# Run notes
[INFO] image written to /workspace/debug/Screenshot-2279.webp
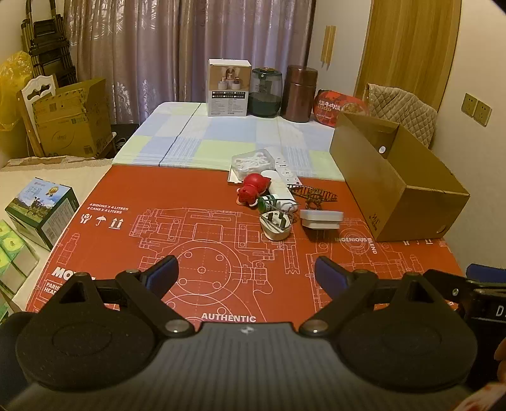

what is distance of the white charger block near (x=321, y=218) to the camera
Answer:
roughly 357 millimetres
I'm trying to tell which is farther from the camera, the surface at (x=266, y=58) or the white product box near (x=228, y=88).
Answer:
the surface at (x=266, y=58)
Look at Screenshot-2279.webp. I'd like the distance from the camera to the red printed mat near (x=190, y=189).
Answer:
roughly 455 millimetres
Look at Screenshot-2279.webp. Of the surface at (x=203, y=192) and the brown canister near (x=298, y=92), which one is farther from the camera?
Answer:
the brown canister near (x=298, y=92)
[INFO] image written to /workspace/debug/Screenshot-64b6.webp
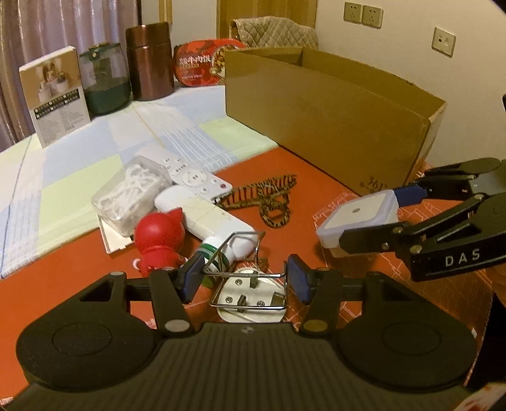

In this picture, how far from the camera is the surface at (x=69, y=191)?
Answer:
roughly 258 millimetres
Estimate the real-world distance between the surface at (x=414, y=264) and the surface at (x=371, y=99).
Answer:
roughly 176 millimetres
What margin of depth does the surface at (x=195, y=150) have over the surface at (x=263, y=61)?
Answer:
roughly 47 millimetres
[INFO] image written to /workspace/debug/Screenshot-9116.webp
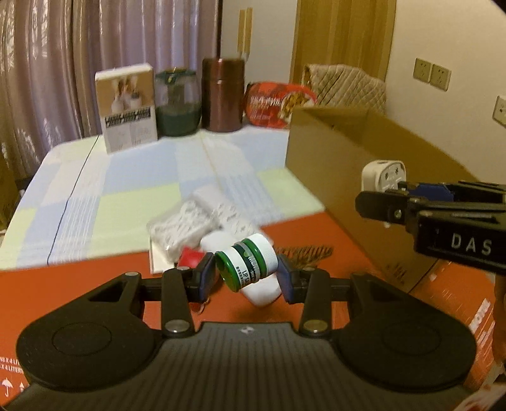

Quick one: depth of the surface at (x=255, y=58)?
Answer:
roughly 839 millimetres
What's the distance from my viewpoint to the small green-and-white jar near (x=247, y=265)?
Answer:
roughly 127 millimetres
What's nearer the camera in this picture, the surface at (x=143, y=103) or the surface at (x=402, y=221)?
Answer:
the surface at (x=402, y=221)
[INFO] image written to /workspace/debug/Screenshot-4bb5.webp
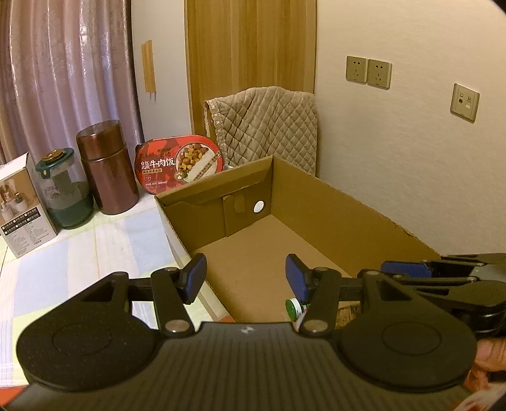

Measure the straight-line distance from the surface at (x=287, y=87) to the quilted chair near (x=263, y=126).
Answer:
roughly 201 millimetres
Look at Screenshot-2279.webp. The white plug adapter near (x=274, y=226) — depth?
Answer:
roughly 373 millimetres
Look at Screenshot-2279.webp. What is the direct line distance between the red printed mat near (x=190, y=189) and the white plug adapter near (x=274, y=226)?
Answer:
roughly 188 millimetres
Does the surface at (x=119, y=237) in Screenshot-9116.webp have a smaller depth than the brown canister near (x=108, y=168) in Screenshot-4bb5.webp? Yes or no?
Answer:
yes
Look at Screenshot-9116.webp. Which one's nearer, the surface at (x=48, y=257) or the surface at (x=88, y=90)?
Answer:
the surface at (x=48, y=257)
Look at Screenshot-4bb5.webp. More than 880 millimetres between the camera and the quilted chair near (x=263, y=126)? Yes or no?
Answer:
no
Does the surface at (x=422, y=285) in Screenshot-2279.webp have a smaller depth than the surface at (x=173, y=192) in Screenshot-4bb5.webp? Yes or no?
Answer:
yes
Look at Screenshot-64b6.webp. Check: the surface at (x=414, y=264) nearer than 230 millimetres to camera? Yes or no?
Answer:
yes
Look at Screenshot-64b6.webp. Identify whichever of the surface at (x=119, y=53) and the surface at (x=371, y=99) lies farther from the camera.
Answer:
the surface at (x=119, y=53)
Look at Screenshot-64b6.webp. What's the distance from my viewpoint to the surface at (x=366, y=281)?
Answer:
roughly 85 millimetres
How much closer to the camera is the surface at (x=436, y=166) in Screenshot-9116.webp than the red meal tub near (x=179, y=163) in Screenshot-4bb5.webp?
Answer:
176 millimetres
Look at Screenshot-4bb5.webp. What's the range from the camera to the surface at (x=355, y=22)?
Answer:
roughly 545 millimetres
